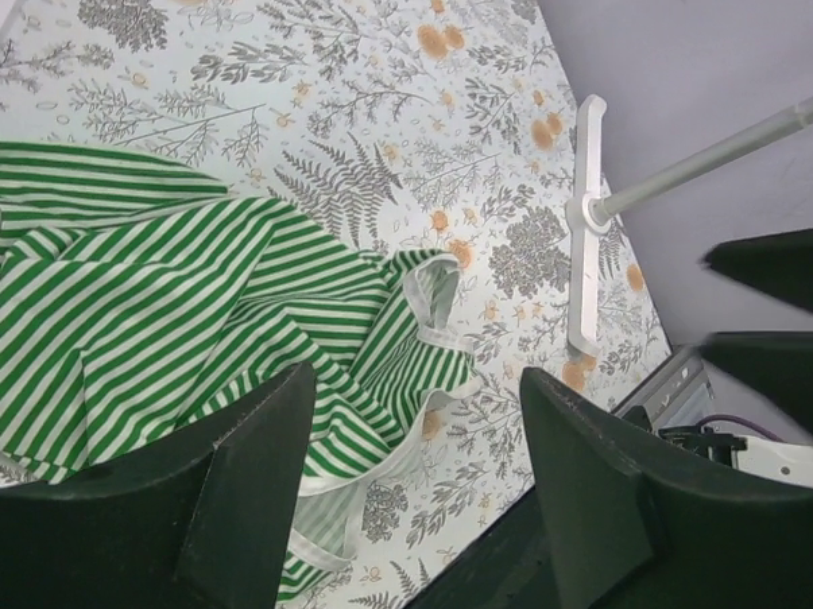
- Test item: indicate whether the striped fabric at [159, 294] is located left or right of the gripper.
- Left, judging by the image.
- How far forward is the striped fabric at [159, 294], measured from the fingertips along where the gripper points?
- I'd say 11.3cm.
